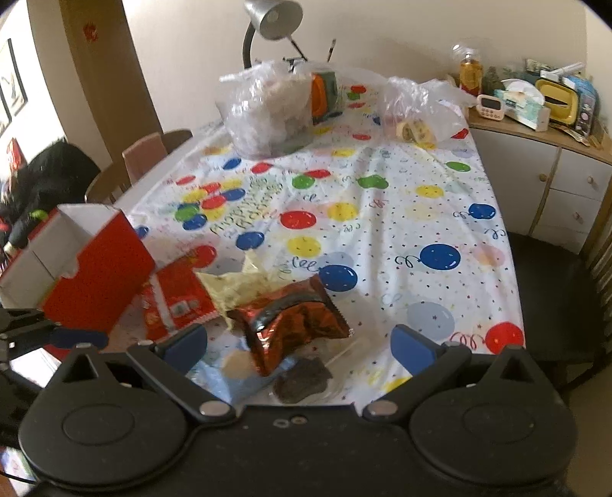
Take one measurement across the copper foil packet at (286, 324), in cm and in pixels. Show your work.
Physical size ≈ 7.8 cm
Endpoints: (247, 343), (332, 303)
Size in pixels = sqrt((332 - 247)^2 + (343 - 303)^2) = 94 px
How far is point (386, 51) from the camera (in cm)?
67.6
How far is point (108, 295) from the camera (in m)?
0.293
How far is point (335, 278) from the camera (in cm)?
30.1
